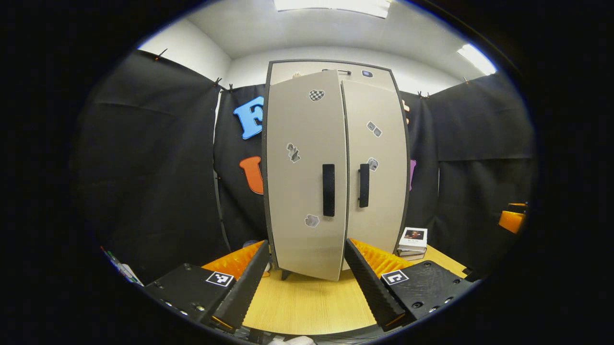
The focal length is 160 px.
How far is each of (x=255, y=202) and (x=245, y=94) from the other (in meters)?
1.03

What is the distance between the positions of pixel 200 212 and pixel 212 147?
0.57 m

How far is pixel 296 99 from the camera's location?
429 millimetres

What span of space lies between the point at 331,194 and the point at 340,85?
0.36m

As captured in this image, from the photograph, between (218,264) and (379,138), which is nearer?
(218,264)

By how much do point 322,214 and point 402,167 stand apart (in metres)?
0.32

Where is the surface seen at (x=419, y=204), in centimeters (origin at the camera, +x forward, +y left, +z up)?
(96.5, -89.6, -26.9)

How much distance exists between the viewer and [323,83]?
381 mm

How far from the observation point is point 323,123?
15.65 inches

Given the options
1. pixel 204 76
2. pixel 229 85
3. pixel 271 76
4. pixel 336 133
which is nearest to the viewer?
pixel 336 133

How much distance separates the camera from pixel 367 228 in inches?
16.90

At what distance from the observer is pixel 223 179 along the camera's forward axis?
1.09 meters

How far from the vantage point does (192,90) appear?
0.67 metres

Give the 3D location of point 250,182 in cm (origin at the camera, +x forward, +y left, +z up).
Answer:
(111.7, 42.9, -7.1)

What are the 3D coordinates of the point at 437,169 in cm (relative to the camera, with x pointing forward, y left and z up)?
(94.6, -110.0, 4.6)

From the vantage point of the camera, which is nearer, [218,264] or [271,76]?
[218,264]

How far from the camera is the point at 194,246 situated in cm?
74.8

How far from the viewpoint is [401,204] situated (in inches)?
17.86

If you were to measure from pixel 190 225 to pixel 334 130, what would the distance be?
1.06 meters

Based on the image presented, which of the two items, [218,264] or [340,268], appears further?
[340,268]

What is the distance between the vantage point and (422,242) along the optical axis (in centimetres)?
55.5

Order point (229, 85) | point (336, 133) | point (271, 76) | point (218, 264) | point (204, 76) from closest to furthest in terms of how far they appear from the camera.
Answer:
point (218, 264) < point (336, 133) < point (271, 76) < point (204, 76) < point (229, 85)

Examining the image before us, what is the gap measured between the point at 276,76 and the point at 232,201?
1053 mm
